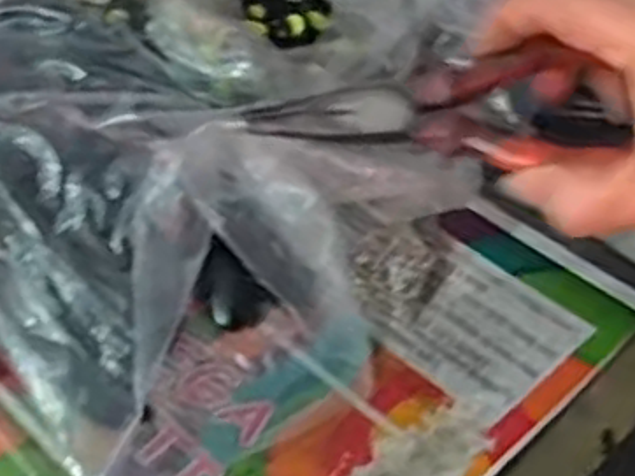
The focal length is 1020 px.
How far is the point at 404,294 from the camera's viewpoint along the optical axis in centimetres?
45.5

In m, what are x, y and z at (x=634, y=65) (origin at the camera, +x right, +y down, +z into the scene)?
(0.092, -0.051, 0.313)

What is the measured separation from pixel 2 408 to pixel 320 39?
0.243 metres

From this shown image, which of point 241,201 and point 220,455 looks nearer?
point 220,455

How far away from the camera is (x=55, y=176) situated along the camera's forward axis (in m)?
0.444

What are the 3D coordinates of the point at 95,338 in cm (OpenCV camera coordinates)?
(-9.2, 4.1, 41.3)

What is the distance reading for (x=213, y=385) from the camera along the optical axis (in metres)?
0.421

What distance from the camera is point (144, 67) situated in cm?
50.5

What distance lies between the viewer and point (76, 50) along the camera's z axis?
50.4 centimetres

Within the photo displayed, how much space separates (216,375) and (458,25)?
0.233 m

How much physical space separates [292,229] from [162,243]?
0.057 meters

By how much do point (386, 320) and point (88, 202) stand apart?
141 mm

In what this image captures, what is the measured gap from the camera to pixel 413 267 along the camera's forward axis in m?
0.461

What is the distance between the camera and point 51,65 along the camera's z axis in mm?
485

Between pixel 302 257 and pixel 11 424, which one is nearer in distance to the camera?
pixel 11 424

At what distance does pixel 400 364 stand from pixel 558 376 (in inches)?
2.49

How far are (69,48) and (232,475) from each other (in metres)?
0.238

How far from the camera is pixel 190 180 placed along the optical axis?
0.438 m

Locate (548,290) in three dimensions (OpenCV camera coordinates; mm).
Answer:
(100, 23, 462)

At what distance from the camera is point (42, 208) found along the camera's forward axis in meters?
0.439
